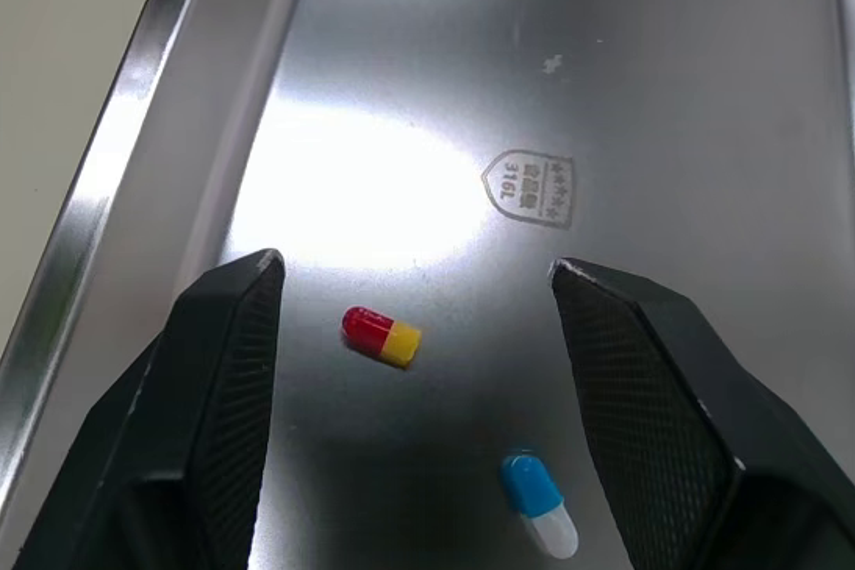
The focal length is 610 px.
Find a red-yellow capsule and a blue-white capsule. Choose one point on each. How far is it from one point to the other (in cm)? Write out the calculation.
Red-yellow capsule: at (382, 336), depth: about 13.6 cm
Blue-white capsule: at (536, 508), depth: about 12.6 cm
Difference in the image plane: about 4.7 cm
Depth difference = 13.6 - 12.6 = 1.0 cm
Total distance = sqrt(difference in the image plane^2 + depth difference^2) = sqrt(4.7^2 + 1.0^2) = 4.8 cm
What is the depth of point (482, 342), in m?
0.14
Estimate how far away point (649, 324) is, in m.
0.07
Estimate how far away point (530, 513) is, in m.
0.13
